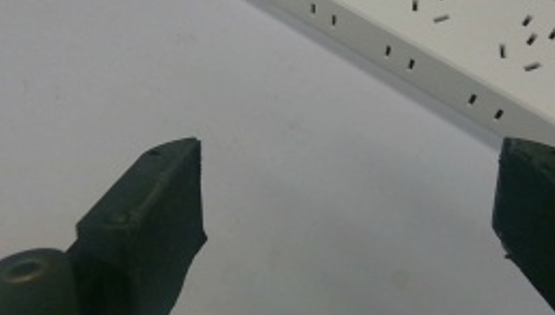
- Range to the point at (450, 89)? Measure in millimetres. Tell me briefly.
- That's 201mm.
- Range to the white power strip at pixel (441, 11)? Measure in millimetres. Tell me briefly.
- That's 204mm.
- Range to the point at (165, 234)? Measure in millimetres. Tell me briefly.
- That's 80mm.
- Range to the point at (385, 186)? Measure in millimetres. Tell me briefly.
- That's 192mm.
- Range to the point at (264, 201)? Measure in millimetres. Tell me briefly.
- That's 192mm.
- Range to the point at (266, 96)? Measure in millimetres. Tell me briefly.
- That's 216mm.
